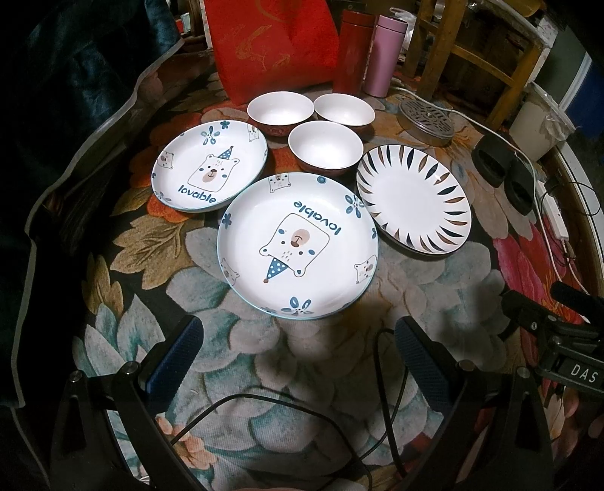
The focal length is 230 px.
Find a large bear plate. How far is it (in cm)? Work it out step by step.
Location: (298, 245)
Opposite edges: (218, 236), (377, 255)
Size in pixels = sqrt((377 - 218)^2 + (255 - 236)^2) = 160 px
Actual size ≈ 18.4 cm
Distance = focal length * actual size / size in pixels = 230 * 18.4 / 160 = 26.4 cm
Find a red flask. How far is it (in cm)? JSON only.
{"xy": [353, 56], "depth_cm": 33.3}
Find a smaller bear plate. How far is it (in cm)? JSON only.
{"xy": [209, 166], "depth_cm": 33.1}
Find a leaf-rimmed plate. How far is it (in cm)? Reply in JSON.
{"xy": [413, 198], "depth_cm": 33.2}
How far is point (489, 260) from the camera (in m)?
0.30
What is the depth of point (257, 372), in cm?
23.2
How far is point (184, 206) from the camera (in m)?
0.30
